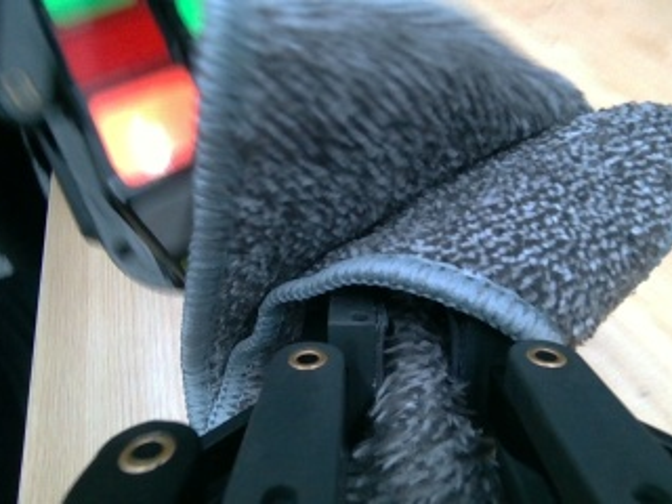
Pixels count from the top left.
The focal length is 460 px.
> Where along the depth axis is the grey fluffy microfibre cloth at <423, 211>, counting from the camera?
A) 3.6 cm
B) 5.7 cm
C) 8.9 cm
C
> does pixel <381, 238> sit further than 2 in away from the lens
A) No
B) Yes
B
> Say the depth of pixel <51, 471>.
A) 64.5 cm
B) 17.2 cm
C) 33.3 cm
B
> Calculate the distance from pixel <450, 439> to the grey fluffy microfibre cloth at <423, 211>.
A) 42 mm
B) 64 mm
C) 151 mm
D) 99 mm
A
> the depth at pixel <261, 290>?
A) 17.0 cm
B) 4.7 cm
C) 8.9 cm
C
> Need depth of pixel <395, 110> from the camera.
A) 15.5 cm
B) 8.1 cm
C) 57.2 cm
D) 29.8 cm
B
